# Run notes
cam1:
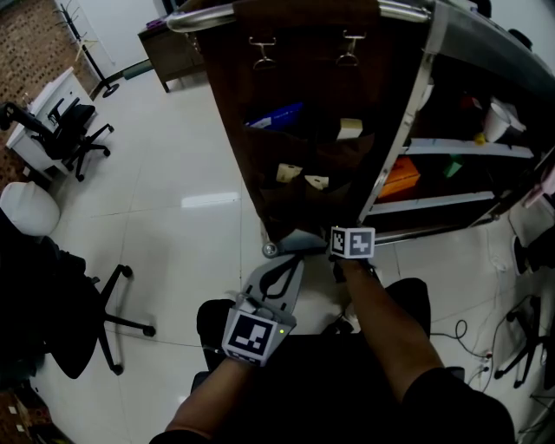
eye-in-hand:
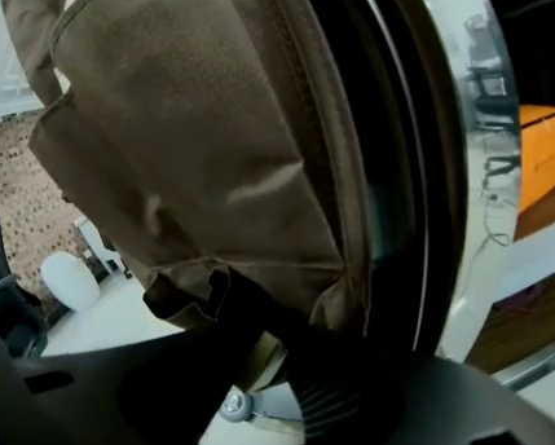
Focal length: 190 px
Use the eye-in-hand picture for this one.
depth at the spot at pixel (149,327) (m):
0.92
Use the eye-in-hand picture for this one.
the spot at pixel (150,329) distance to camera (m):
0.91
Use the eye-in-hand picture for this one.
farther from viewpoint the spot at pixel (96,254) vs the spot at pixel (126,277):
spot at pixel (96,254)
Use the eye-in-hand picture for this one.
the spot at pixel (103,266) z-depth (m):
2.23
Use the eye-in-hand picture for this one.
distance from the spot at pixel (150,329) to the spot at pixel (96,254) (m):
2.23
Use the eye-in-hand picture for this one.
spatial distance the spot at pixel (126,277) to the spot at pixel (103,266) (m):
0.95
